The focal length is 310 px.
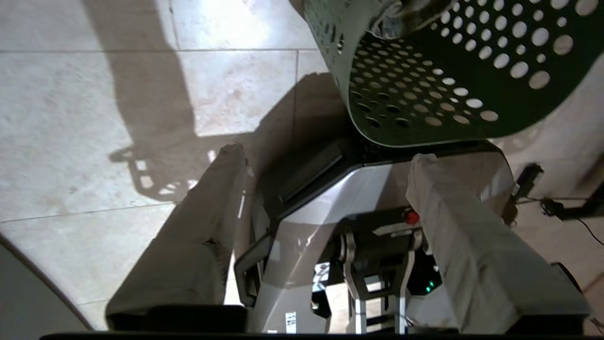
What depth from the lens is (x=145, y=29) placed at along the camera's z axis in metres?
0.49

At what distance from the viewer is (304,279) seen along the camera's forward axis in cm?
50.2

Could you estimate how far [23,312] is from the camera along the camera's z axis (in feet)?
2.30

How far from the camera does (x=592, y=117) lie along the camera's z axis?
0.95 m

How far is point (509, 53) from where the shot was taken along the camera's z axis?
36.5 centimetres

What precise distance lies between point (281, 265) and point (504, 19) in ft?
1.48

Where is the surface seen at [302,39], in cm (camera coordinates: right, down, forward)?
(0.3, -24.5, 56.0)

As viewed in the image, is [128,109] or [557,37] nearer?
[557,37]

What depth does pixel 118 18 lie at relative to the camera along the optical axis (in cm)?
47.3

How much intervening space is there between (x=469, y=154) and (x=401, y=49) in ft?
0.65

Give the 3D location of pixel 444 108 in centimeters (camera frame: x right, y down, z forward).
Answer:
(17.8, -8.0, 37.7)

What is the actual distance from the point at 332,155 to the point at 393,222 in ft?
0.52

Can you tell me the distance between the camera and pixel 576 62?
301 mm

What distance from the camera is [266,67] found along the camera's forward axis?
1.868 feet

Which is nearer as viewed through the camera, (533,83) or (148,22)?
(533,83)

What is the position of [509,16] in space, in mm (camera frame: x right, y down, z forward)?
(250, -188, 361)

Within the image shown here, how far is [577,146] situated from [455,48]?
0.91m

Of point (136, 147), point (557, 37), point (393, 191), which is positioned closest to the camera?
point (557, 37)

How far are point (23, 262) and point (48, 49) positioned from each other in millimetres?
488

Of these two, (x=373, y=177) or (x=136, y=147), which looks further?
(x=136, y=147)

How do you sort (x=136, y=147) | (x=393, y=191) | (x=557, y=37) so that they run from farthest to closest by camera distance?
(x=136, y=147)
(x=393, y=191)
(x=557, y=37)

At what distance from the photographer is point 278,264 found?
485 mm

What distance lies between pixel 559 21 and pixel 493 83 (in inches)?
3.21
